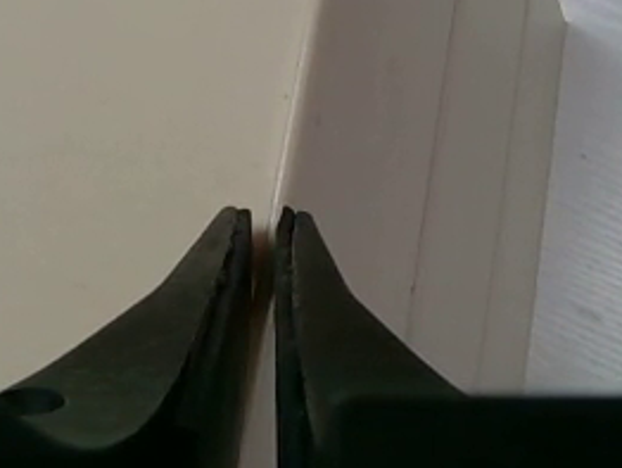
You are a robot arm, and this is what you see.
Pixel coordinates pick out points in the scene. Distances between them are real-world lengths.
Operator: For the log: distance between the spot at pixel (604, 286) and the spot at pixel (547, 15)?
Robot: 0.105 m
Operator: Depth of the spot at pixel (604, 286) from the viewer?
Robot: 0.358 m
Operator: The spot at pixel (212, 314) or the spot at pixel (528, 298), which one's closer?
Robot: The spot at pixel (212, 314)
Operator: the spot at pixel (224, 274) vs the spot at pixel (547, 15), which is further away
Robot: The spot at pixel (547, 15)
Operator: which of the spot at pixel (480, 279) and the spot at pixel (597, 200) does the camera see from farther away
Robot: The spot at pixel (597, 200)
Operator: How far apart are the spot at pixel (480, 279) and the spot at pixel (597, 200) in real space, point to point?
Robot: 0.114 m
